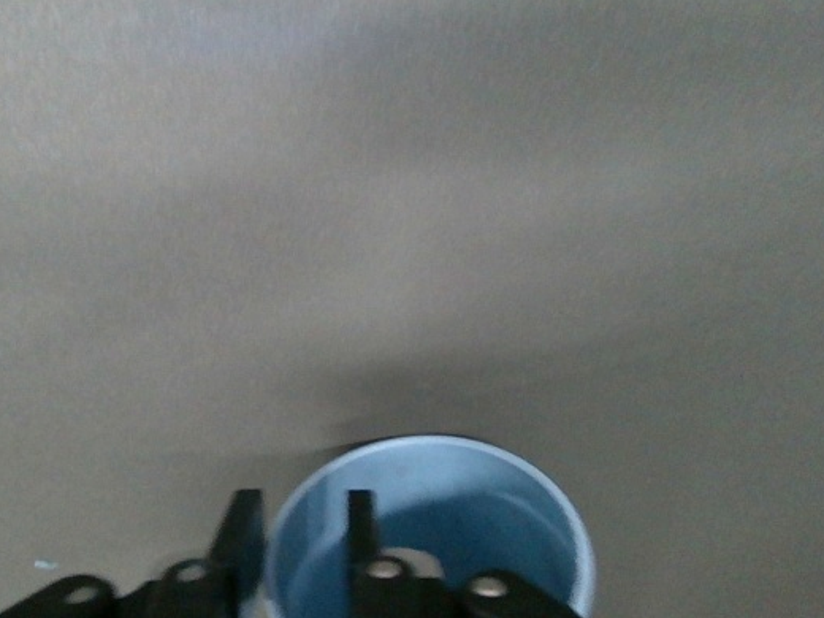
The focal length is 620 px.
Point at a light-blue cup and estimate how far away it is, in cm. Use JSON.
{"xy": [466, 503], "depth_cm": 17.6}
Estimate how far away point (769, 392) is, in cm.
17.2
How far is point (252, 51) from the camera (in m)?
0.144
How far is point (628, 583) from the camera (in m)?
0.207
